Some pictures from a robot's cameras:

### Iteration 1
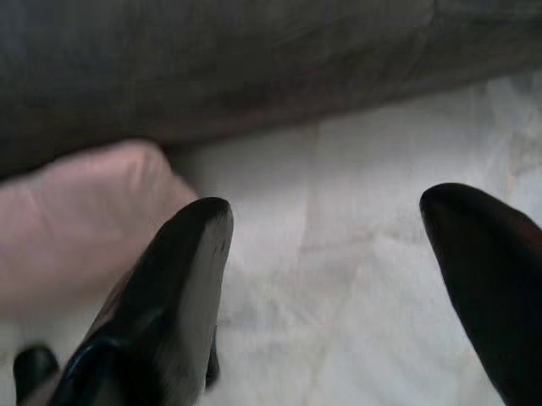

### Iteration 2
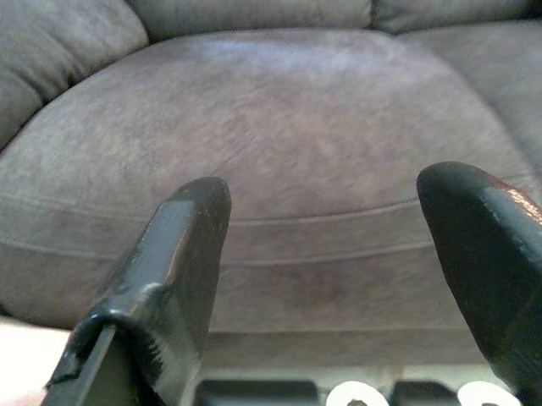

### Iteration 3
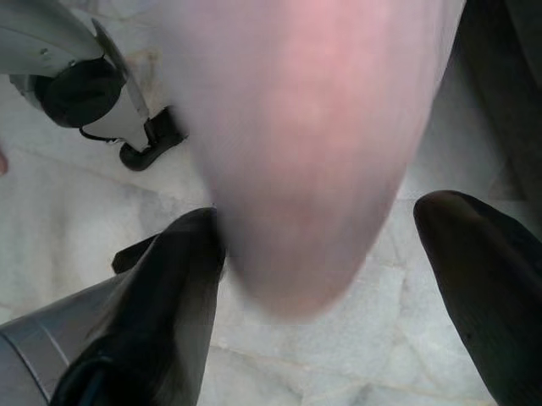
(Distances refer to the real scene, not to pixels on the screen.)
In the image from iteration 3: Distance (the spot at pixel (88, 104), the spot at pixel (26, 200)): 47.2 centimeters
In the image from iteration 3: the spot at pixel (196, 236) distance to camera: 7.4 centimeters
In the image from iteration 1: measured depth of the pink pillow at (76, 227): 40.5 centimeters
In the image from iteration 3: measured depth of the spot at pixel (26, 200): 69.4 centimeters
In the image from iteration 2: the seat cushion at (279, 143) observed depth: 29.2 centimeters
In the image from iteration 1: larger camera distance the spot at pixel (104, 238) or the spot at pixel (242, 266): the spot at pixel (242, 266)
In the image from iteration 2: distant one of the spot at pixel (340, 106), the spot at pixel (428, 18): the spot at pixel (428, 18)
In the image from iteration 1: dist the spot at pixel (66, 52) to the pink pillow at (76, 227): 20.5 centimeters
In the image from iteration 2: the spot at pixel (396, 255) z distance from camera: 29.6 centimeters
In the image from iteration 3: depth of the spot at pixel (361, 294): 65.7 centimeters
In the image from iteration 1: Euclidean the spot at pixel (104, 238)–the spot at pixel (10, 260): 10.7 centimeters
